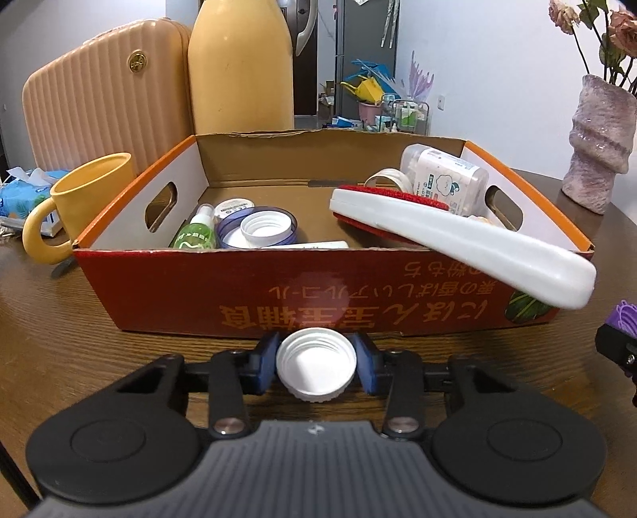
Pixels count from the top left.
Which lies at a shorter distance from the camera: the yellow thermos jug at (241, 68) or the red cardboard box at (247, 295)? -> The red cardboard box.
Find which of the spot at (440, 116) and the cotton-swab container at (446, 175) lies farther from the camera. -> The spot at (440, 116).
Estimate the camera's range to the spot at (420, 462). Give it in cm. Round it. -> 5 cm.
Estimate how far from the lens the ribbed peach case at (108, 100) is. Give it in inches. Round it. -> 11 in.
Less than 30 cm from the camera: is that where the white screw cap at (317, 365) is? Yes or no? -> Yes.
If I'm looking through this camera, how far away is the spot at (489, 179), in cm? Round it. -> 26 cm.
